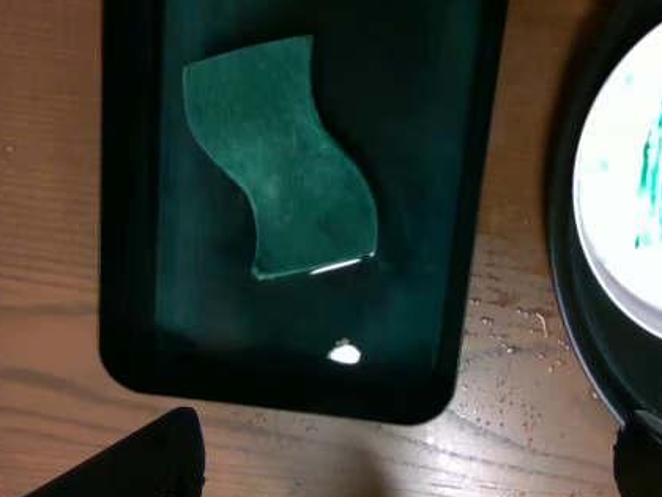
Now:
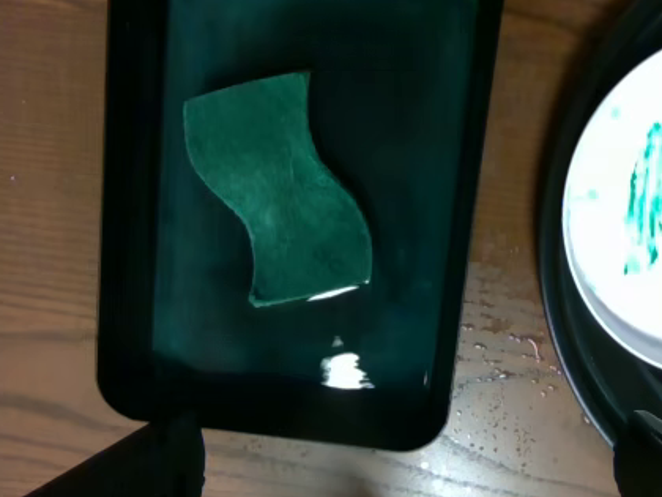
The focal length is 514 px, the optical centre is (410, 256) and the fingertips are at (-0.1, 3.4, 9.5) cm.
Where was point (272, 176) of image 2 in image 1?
[274, 145]
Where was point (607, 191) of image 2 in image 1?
[619, 161]
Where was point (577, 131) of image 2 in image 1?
[589, 98]
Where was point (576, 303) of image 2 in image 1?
[585, 278]
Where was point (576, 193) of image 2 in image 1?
[587, 163]
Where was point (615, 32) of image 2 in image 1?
out of view
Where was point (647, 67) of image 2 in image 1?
out of view
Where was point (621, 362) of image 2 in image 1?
[632, 337]
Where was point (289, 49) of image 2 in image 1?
[291, 13]
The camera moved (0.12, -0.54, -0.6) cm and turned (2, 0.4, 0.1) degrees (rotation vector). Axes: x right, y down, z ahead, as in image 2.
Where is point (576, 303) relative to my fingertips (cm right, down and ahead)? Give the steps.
Match in image 1: (585, 278)
Lens distortion: small
Corrected for the turn = (585, 278) rotated by (-2, -0.4, -0.1) degrees = (581, 296)
Disparity in y = 296 − 303 = -7 px, too small to triangulate
Depth by eye ≈ 28.9 cm
Right of the camera = (x − centre x) × depth / focal length = (576 − 410) × 28.9 / 514 = 9.3 cm
Down from the camera = (y − centre y) × depth / focal length = (303 − 256) × 28.9 / 514 = 2.6 cm
Offset = (right, down, depth) − fingertips = (9.3, 2.6, 28.9) − (-0.1, 3.4, 9.5) = (9.4, -0.8, 19.4) cm
Between the fingers? no
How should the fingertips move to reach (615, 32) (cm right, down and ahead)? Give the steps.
Match in image 1: out of view, so can't triangulate
Depth by eye ≈ 27.3 cm
Right of the camera ≈ 11.0 cm
Down from the camera ≈ -12.0 cm
Offset = (right, down, depth) − fingertips = (11.0, -12.0, 27.3) − (-0.1, 3.4, 9.5) = (11.1, -15.4, 17.8) cm
Between the fingers? no
